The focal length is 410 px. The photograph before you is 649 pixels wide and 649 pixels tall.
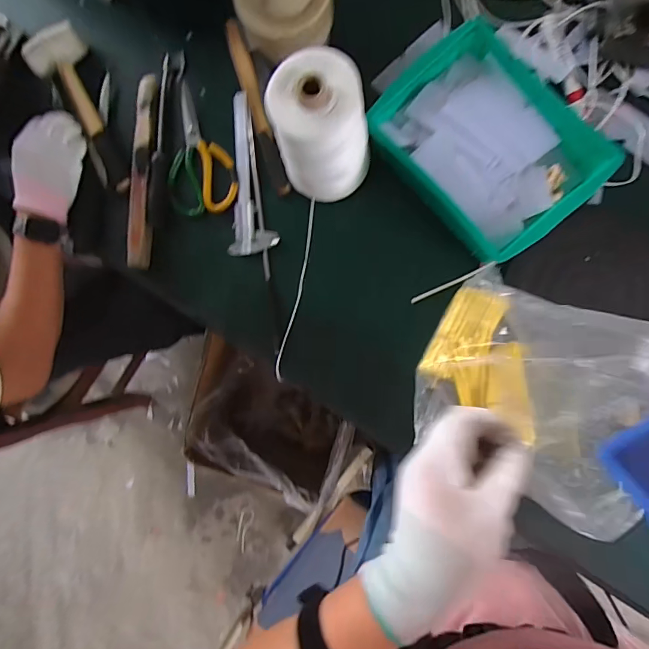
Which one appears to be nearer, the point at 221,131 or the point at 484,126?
the point at 484,126

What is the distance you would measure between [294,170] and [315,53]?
13.3 centimetres

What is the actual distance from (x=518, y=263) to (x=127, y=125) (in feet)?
1.910

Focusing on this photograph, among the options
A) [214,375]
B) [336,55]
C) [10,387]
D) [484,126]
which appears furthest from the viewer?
[214,375]

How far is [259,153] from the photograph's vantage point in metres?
0.571

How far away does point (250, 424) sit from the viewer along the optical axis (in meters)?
1.154

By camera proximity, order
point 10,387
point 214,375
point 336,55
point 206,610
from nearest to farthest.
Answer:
point 336,55, point 10,387, point 214,375, point 206,610

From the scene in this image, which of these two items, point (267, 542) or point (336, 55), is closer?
point (336, 55)

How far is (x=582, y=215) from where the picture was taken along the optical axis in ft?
1.685

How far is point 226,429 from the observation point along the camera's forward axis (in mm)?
918

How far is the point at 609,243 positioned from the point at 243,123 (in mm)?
502

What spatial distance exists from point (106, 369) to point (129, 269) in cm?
80.3

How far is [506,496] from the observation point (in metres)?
0.273

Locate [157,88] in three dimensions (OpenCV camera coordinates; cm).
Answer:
(-23.9, -33.9, 58.9)

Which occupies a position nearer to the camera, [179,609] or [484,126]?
[484,126]

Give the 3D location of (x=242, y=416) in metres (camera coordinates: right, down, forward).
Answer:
(-0.229, 0.257, 1.150)

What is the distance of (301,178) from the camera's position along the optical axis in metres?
0.510

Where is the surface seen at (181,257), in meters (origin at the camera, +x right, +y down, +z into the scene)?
(-0.204, -0.095, 0.584)

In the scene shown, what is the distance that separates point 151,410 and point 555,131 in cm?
132.8

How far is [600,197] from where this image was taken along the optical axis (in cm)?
51.8

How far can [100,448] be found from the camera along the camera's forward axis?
1359mm

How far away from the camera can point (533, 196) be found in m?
0.480

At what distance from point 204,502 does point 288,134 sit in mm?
1254
